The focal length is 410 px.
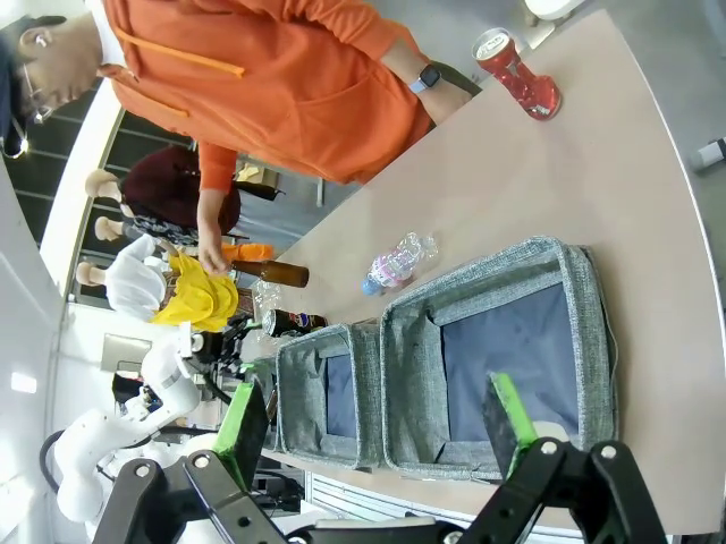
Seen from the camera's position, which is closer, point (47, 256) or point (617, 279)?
point (617, 279)

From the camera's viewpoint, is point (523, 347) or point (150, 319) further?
point (150, 319)

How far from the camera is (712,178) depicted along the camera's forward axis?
0.882 meters

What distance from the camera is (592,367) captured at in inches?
11.95

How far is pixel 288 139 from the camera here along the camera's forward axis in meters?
0.725

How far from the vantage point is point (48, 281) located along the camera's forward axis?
3.954 m

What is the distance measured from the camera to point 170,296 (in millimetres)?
2497

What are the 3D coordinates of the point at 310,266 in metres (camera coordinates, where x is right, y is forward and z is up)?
(-0.135, 1.023, 0.033)

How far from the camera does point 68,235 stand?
4791 millimetres

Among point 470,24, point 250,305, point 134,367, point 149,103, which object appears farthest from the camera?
point 134,367

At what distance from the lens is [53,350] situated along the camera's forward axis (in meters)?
4.476

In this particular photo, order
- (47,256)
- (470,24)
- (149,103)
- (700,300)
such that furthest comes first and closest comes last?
(47,256) > (470,24) > (149,103) > (700,300)

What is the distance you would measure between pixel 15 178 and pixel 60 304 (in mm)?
1983

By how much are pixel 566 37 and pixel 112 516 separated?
24.22 inches

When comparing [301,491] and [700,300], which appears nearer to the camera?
[700,300]

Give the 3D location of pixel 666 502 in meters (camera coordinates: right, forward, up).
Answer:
(0.274, 0.259, -0.202)

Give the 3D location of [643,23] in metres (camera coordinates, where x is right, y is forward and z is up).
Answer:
(1.055, 1.064, 0.970)

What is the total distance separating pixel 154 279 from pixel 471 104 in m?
2.387

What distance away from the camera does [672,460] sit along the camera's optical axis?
0.268 meters

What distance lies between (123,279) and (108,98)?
16.714ft

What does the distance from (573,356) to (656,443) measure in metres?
0.129

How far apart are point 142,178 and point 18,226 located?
7.058ft

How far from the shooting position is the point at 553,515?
1.176ft
